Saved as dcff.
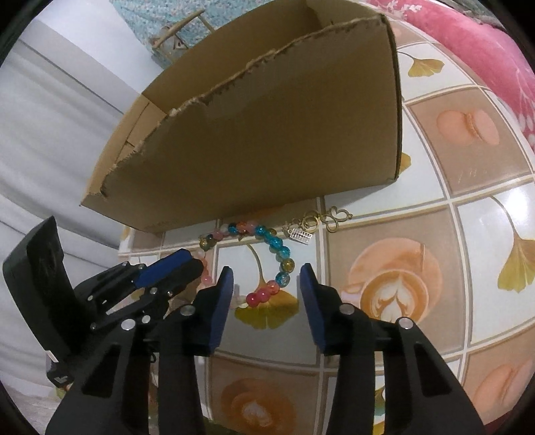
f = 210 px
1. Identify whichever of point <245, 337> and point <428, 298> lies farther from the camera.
Point <245, 337>.
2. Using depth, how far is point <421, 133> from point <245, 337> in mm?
213 millimeters.
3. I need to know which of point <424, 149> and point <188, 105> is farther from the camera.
Point <424, 149>.
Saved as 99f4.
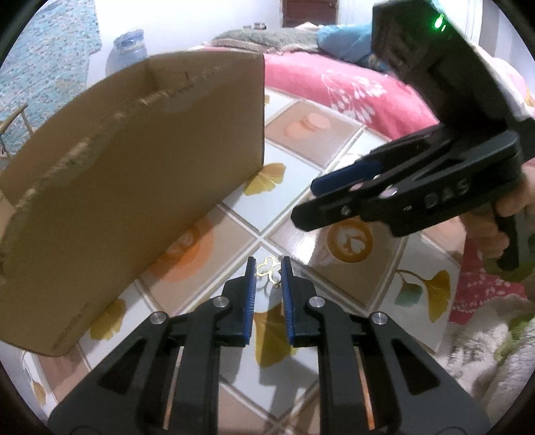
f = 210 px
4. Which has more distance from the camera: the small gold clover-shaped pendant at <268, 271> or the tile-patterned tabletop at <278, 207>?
The tile-patterned tabletop.
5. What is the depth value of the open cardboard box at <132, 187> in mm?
96 millimeters.
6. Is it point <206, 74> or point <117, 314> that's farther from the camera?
Point <117, 314>.
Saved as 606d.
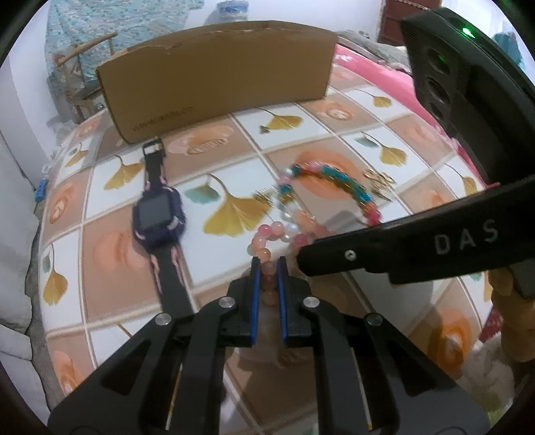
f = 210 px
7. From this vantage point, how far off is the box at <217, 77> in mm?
194 millimeters.
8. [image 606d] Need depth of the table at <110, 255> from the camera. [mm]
129 millimeters.
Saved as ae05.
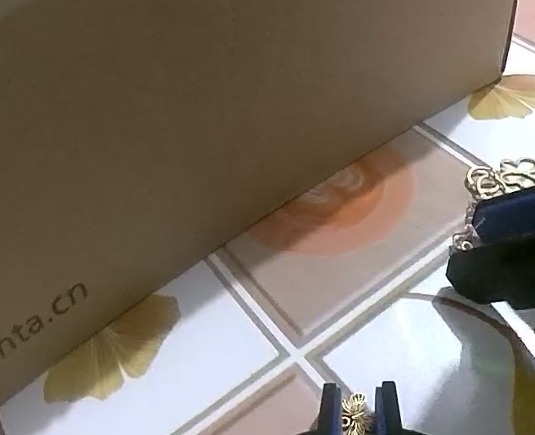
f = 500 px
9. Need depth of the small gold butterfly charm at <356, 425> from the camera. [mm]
121 millimeters.
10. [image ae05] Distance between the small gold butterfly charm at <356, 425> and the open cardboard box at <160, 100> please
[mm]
97 millimeters.
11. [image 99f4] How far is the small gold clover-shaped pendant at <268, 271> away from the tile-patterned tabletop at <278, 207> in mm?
58 millimeters.
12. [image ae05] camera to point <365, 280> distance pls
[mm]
151 millimeters.
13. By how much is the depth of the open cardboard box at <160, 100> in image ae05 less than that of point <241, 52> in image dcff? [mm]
83 millimeters.
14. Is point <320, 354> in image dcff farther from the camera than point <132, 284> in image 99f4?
No.
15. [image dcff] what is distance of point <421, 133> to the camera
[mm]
117 millimeters.
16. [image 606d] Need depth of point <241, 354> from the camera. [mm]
101 millimeters.
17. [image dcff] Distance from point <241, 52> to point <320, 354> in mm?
333 millimeters.
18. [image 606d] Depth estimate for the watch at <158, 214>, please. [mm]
138 millimeters.
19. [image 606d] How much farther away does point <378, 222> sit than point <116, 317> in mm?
51 millimeters.
